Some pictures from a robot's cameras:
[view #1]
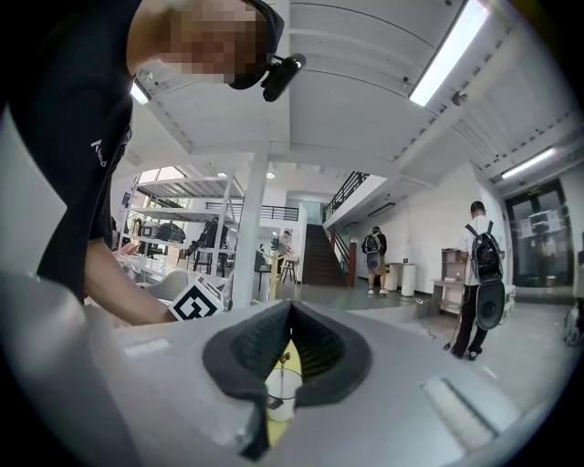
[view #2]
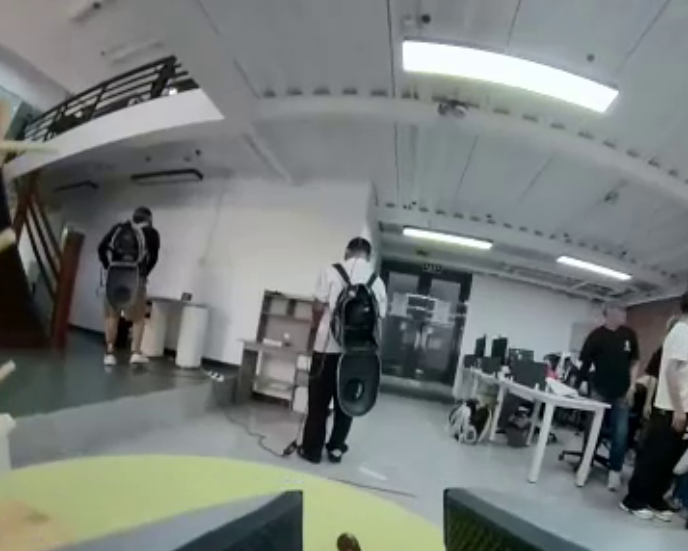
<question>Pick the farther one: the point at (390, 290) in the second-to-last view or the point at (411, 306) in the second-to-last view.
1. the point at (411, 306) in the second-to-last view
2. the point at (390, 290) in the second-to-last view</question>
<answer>2.</answer>
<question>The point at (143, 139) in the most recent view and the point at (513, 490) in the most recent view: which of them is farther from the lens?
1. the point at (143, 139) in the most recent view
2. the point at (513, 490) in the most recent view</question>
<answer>1.</answer>
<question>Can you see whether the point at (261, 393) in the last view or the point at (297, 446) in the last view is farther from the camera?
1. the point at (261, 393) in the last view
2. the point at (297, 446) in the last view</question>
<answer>1.</answer>
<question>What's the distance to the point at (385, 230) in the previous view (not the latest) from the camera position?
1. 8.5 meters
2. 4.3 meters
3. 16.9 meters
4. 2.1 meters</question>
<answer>2.</answer>
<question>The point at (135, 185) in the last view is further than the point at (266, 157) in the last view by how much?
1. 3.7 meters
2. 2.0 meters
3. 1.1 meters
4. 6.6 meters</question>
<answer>3.</answer>
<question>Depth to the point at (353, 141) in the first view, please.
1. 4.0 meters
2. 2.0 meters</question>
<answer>2.</answer>
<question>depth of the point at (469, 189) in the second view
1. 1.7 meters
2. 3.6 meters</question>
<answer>2.</answer>
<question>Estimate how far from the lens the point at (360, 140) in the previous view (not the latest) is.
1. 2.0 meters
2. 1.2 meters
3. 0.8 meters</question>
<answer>1.</answer>
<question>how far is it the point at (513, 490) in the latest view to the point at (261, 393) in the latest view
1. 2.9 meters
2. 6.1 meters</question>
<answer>1.</answer>
